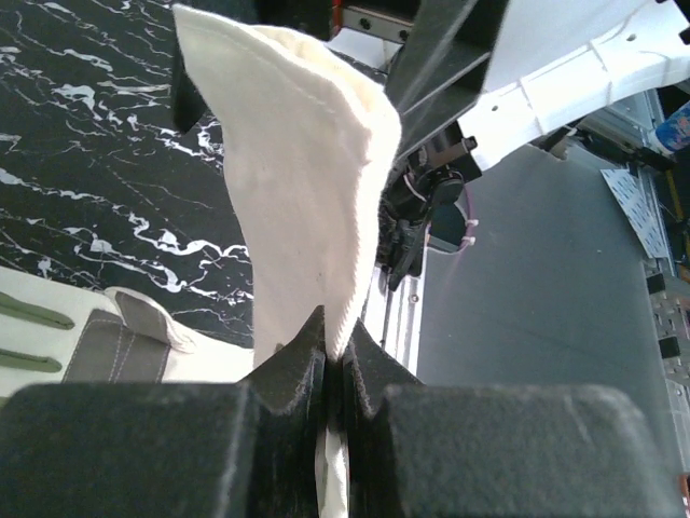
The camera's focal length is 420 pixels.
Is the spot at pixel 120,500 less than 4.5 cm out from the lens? yes
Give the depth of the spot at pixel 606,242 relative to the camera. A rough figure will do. 71 cm
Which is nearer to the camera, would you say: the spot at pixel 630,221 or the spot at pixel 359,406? the spot at pixel 359,406
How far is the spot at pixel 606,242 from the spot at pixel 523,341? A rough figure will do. 30 cm
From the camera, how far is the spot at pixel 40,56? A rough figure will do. 46 cm
